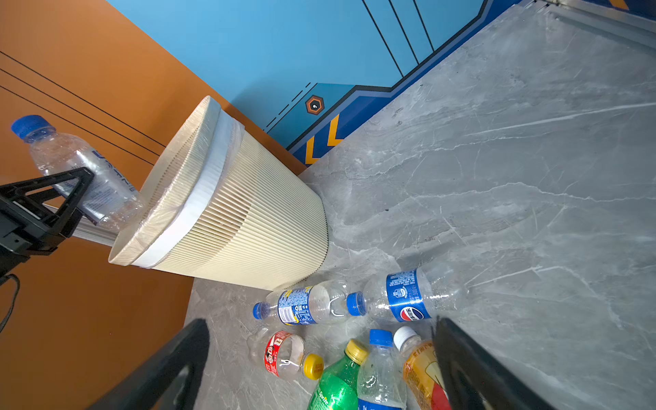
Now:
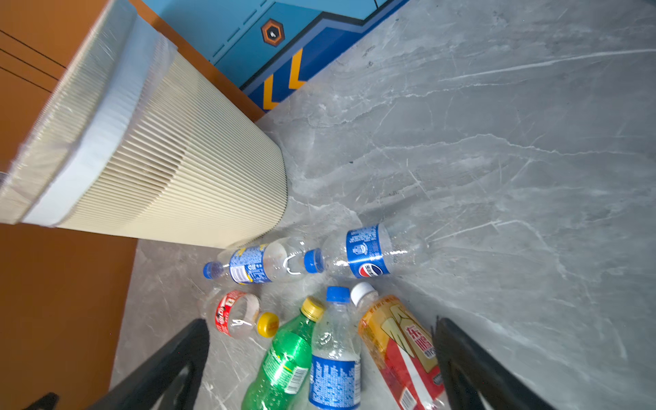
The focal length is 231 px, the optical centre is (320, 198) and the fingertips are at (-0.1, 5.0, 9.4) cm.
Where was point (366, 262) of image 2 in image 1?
[407, 305]
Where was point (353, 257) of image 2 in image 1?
[393, 301]
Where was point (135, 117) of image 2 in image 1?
[218, 184]
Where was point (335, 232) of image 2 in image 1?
[374, 276]
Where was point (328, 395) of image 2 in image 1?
out of view
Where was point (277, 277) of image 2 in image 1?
[322, 318]
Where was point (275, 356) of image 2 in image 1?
[322, 397]
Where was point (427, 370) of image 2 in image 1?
out of view
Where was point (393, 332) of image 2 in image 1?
[437, 376]
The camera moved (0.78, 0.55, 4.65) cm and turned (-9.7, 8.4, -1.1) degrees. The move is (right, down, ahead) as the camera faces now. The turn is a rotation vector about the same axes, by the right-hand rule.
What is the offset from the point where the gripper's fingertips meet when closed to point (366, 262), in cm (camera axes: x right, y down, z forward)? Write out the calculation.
Match in image 1: (407, 305)
Lens distortion: small
Without the rotation = (407, 305) rotated by (9.7, -8.4, 1.1) degrees = (365, 258)
Parallax in y = 258 - 262 = -4 px, too small to triangulate
Estimated depth ≈ 26.2 cm
Right of the camera ≈ 5.3 cm
Down from the camera ≈ 6.8 cm
From the fingertips = (right, down, depth) - fingertips = (5.3, 6.8, 26.2) - (-0.1, 5.0, 9.4) = (5.4, 1.8, 16.8) cm
Between the fingers? no
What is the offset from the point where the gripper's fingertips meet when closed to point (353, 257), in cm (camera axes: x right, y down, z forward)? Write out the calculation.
Match in image 1: (393, 301)
Lens distortion: small
Without the rotation = (393, 301) rotated by (9.7, -8.4, 1.1) degrees = (353, 255)
Parallax in y = 255 - 257 = -2 px, too small to triangulate
Estimated depth ≈ 27.0 cm
Right of the camera ≈ 3.9 cm
Down from the camera ≈ 6.5 cm
From the fingertips = (right, down, depth) - fingertips = (3.9, 6.5, 27.0) - (-0.1, 5.0, 9.4) = (4.0, 1.5, 17.6) cm
Between the fingers? no
